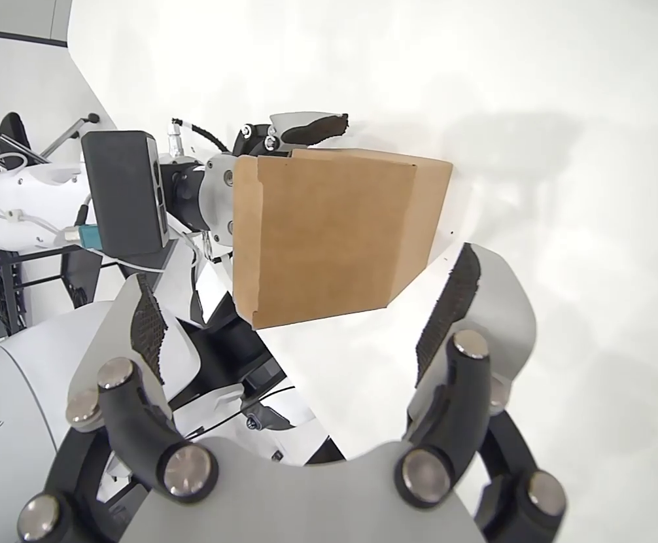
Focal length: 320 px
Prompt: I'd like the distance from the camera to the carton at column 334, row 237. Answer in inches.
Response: Approximately 5.8 inches

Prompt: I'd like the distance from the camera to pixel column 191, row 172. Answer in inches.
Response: Approximately 10.2 inches

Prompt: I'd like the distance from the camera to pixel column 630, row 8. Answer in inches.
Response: Approximately 5.7 inches

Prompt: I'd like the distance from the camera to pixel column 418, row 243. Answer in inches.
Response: Approximately 8.0 inches

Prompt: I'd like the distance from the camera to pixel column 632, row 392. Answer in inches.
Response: Approximately 7.7 inches

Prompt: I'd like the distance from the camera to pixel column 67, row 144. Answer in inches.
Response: Approximately 75.4 inches

